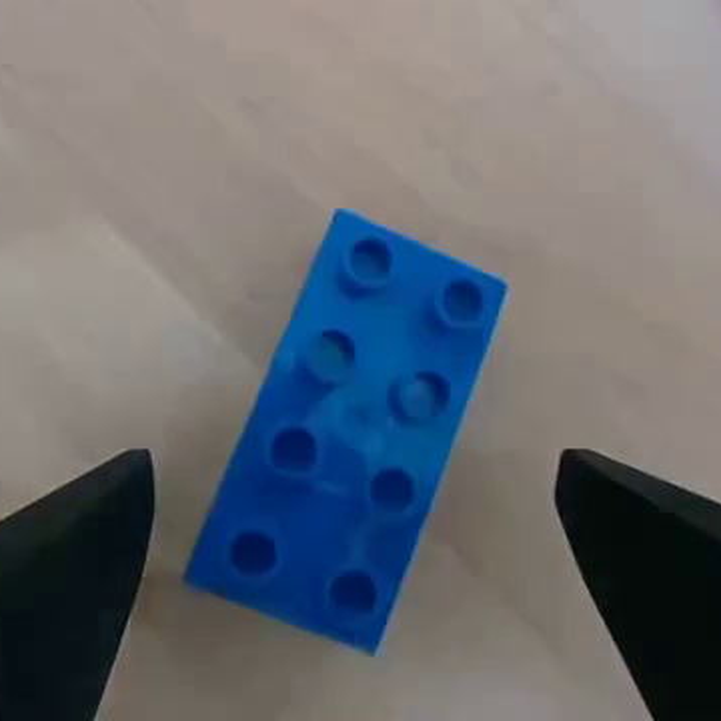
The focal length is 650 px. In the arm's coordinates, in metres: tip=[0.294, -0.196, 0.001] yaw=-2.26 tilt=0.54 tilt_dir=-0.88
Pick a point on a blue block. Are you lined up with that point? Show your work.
Blue block: at (349, 433)
Going straight down, the gripper lands at: (357, 474)
Offset right in the image ≈ -0.004 m
Offset up in the image ≈ 0.006 m
Image right, in the arm's axes = (cos(yaw), sin(yaw)) = (cos(-2.26), sin(-2.26)) = (-0.636, -0.772)
Image up, in the arm's axes = (-sin(yaw), cos(yaw)) = (0.772, -0.636)
Move = offset right × image right + offset up × image up = -0.004 × (-0.636, -0.772) + 0.006 × (0.772, -0.636) = (0.007, -0.001) m
Target = tip + move = (0.294, -0.196) + (0.007, -0.001) = (0.301, -0.197) m
Distance to move = √(0.007² + (-0.001)²) = 0.007 m
Lined up (within 0.02 m)? 0.007 < 0.02, so yes
